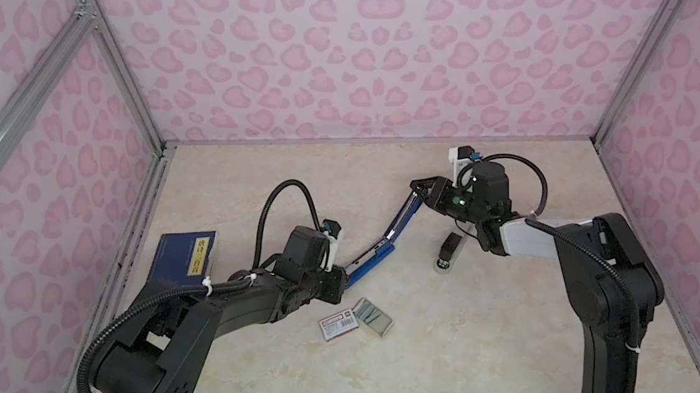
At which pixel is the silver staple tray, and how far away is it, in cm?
(364, 309), 92.7 cm
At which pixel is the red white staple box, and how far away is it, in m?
(333, 326), 0.899 m
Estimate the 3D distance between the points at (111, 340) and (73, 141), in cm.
59.7
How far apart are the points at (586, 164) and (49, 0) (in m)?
1.242
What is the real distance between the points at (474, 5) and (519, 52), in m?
0.173
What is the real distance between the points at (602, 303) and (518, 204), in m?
0.566
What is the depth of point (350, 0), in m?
0.973
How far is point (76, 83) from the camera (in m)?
0.930
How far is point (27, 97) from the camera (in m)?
0.750
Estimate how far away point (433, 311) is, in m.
0.933
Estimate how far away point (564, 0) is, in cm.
97.0
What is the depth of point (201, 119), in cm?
120.2
